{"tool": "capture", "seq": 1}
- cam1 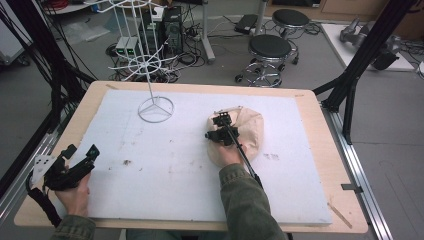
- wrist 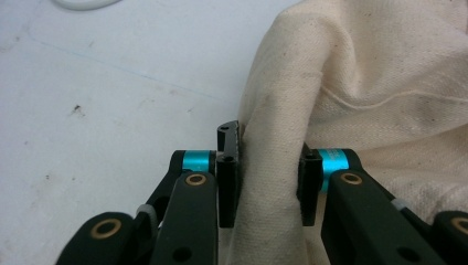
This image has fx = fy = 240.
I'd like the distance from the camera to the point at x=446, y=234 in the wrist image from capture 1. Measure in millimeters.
54 mm
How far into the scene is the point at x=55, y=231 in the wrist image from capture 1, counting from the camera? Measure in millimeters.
144 mm
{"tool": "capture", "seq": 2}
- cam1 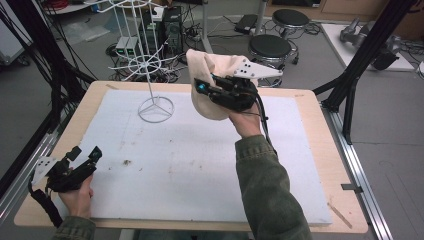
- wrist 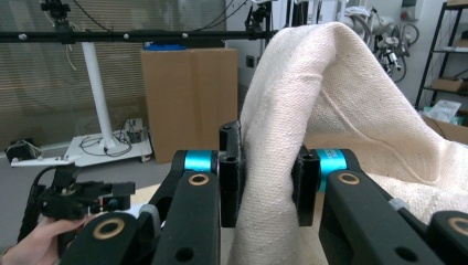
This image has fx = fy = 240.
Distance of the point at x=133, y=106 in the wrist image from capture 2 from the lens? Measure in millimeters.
2536 mm
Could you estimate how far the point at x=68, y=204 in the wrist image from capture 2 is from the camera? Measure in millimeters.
358 mm
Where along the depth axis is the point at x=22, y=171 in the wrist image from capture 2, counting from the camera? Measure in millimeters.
1943 mm
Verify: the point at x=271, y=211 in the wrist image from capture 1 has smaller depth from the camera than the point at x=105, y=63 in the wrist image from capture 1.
yep
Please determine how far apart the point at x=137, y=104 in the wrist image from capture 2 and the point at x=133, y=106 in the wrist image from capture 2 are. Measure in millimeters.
41 mm
